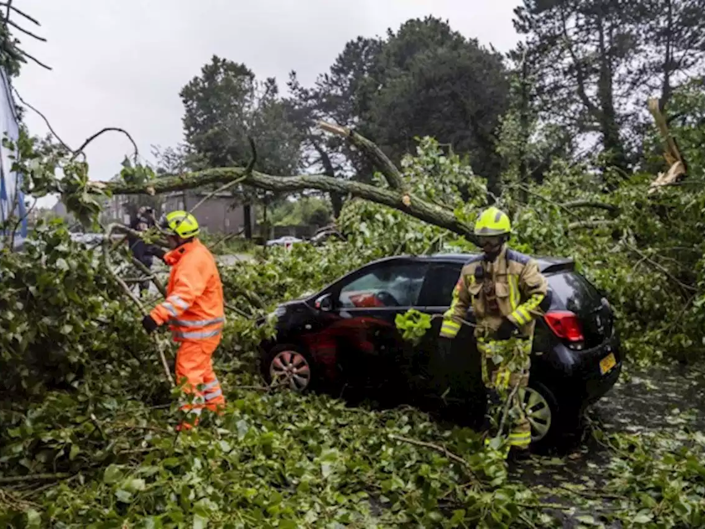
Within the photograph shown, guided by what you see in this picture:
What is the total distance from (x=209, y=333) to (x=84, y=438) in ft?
4.27

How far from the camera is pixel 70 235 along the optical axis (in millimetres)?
5075

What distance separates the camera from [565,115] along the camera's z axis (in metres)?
34.0

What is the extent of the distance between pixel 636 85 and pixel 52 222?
35363 mm

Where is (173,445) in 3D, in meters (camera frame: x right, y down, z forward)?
(-1.07, 1.08, 4.11)

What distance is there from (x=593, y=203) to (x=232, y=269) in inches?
218

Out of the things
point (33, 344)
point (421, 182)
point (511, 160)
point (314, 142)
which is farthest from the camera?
point (314, 142)

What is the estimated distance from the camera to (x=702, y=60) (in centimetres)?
3396

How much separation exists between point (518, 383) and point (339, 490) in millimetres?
1487

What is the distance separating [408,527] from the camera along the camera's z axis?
12.5 ft

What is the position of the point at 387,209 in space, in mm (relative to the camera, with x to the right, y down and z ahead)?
(410, -647, 8071)

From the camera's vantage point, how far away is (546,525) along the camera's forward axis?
3.74m

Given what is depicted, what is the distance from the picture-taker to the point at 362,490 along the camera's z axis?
4340 mm

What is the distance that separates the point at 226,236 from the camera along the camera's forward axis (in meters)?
6.98

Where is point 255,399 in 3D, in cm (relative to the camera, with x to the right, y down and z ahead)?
(-80, 112, 569)

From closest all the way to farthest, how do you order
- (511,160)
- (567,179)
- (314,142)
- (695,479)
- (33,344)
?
1. (695,479)
2. (33,344)
3. (567,179)
4. (511,160)
5. (314,142)

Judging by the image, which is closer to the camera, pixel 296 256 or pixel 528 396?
pixel 528 396

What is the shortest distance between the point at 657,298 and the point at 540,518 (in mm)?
5438

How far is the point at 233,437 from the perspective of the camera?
4.51m

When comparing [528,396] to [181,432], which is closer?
[181,432]

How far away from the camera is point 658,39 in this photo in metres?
34.4

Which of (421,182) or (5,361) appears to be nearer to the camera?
(5,361)

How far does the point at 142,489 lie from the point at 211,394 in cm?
173
